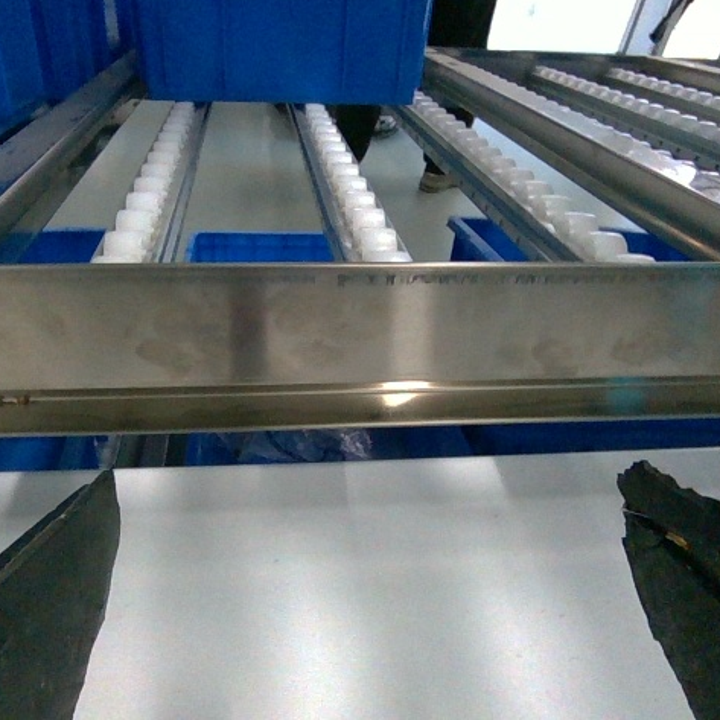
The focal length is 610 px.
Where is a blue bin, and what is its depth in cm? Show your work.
Position in the image: (326, 46)
Endpoints: (137, 46), (423, 46)
Apparent size = 423 − 137 = 286 px
Actual size ≈ 32.5 cm
Depth = focal length × actual size / apparent size = 610 × 32.5 / 286 = 69.3 cm
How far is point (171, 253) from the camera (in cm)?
41.8
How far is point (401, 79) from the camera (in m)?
0.72
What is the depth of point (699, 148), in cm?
72.4
